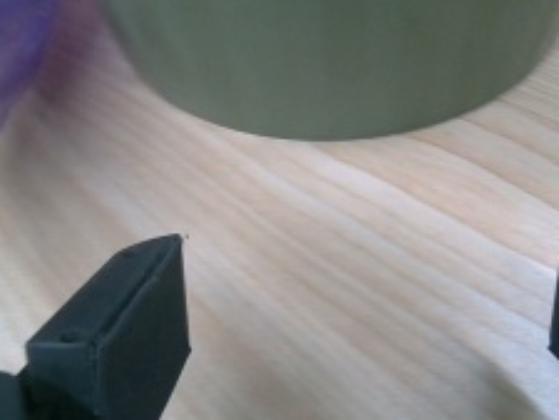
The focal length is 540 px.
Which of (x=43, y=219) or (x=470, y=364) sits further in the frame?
(x=43, y=219)

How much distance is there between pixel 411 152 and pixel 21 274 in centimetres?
10.8

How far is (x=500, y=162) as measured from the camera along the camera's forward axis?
0.145m

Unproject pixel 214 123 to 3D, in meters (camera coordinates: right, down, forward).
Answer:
(-0.019, -0.026, 0.165)

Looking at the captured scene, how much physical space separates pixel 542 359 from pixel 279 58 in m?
0.092

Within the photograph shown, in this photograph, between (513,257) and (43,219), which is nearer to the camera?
(513,257)

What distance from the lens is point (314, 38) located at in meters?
0.127

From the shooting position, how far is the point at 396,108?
0.146 m

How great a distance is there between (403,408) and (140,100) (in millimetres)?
123

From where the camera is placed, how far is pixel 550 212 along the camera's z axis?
0.438 feet

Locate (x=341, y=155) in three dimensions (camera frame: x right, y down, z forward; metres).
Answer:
(0.018, -0.015, 0.153)

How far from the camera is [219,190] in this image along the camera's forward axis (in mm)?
151

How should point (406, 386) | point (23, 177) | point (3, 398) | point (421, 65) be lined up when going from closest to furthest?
1. point (3, 398)
2. point (406, 386)
3. point (421, 65)
4. point (23, 177)

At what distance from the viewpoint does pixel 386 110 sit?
0.481ft

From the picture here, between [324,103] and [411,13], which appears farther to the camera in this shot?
[324,103]

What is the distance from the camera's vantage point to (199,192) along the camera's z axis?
0.151 meters

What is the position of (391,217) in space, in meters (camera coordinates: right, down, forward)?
(0.029, 0.002, 0.139)

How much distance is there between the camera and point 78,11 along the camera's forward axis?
0.210 m

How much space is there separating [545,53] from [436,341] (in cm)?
10.2

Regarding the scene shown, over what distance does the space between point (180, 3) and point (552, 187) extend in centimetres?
10.5

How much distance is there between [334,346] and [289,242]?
3.0cm

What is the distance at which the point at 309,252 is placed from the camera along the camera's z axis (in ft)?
0.444

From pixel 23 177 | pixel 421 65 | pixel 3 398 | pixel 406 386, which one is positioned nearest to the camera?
pixel 3 398
